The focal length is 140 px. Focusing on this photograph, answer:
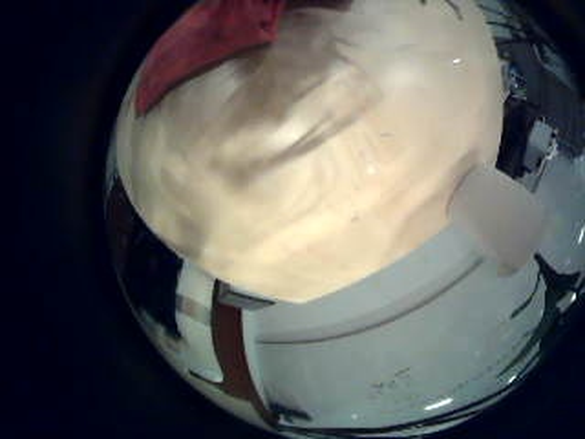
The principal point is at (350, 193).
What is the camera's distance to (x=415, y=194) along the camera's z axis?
0.706 feet

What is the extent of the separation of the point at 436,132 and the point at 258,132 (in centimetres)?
20.6

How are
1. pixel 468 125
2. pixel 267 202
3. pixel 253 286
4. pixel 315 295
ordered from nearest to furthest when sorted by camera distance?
1. pixel 267 202
2. pixel 468 125
3. pixel 253 286
4. pixel 315 295

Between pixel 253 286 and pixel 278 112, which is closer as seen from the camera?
pixel 278 112

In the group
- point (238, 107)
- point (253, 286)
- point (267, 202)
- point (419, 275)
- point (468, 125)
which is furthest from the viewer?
point (419, 275)

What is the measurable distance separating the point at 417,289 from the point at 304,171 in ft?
2.69

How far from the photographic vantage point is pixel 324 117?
4.48 inches

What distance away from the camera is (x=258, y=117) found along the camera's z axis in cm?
9.5

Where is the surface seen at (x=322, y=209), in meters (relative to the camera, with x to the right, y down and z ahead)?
(-0.037, 0.021, 0.173)

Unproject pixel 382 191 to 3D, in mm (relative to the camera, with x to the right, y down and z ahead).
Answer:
(44, -3, 187)

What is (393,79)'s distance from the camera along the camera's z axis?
107mm

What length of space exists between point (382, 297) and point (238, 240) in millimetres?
790

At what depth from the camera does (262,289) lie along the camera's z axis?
0.872 ft

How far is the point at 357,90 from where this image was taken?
4.21 inches

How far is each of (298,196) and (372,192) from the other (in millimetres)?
94

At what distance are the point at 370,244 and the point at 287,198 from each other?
0.18 metres

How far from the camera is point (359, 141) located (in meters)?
0.14

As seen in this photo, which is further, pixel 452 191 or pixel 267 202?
pixel 452 191

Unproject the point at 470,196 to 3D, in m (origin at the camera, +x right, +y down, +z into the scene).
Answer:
(0.237, 0.006, 0.217)

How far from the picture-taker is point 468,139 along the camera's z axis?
183mm

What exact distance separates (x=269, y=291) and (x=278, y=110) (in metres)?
0.41

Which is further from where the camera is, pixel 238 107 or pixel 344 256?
pixel 344 256

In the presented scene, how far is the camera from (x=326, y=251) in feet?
0.76
